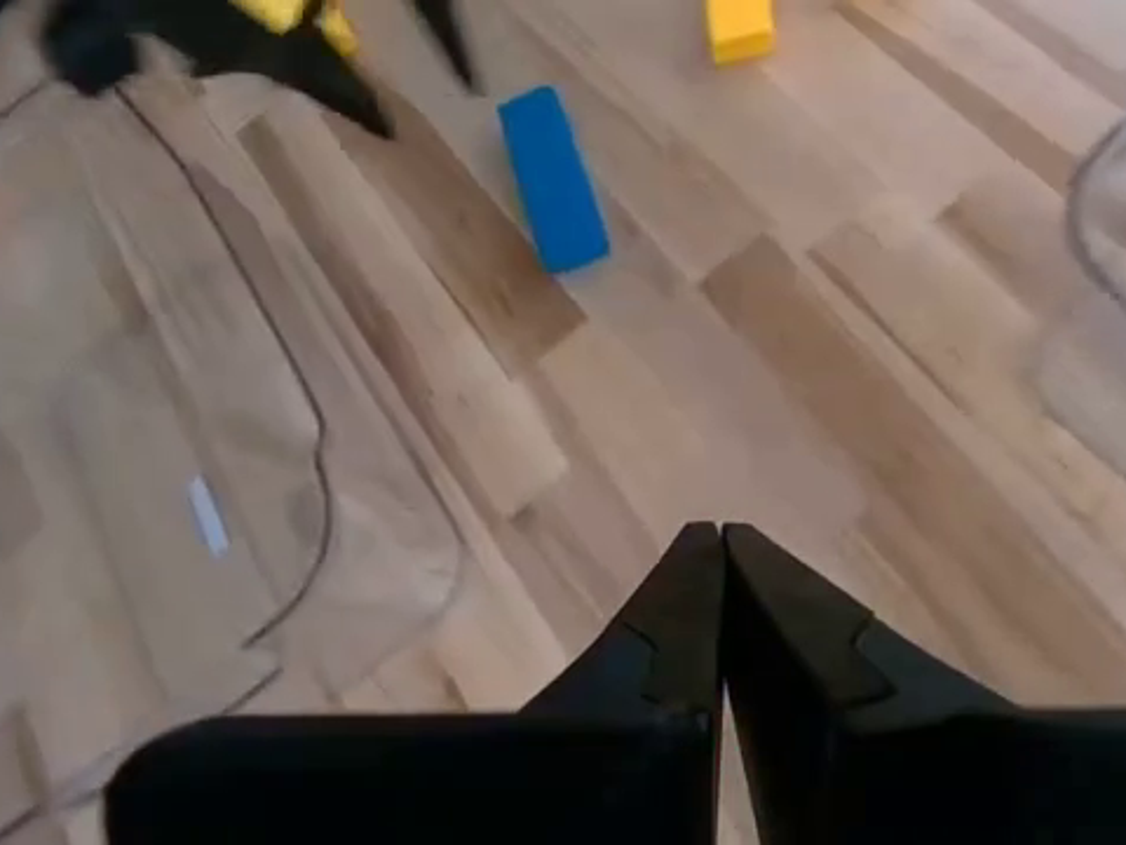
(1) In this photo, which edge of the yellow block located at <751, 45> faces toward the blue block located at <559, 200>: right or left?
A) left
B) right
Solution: A
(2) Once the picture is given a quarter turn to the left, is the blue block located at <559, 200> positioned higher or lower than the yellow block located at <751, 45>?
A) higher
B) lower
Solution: B
